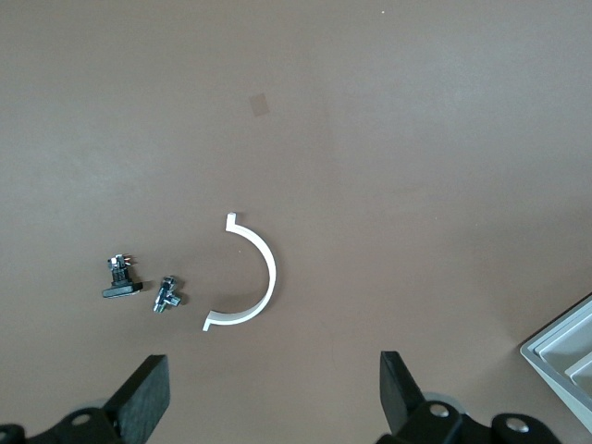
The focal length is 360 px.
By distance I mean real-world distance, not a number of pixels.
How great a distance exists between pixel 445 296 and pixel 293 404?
31.4 cm

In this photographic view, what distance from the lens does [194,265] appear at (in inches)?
22.61

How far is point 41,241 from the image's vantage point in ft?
1.891

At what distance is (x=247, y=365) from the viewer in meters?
0.603

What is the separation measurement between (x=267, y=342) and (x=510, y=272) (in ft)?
1.319

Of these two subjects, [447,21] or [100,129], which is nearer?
[447,21]

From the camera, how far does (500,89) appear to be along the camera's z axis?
0.509m

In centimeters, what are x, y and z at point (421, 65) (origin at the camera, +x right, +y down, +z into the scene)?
(17.4, -22.9, 50.7)

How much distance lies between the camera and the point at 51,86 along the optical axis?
1.746ft

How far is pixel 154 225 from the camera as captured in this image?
0.565 m

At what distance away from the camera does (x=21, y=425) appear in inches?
25.10

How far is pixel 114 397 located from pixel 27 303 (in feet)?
2.053

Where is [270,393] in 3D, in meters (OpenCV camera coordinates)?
(-0.048, 0.287, 0.611)

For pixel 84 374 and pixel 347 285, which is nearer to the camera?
pixel 347 285

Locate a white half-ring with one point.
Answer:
(272,273)

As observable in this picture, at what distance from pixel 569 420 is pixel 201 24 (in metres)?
0.858

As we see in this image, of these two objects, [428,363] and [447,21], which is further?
[428,363]

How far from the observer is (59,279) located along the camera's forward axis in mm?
587
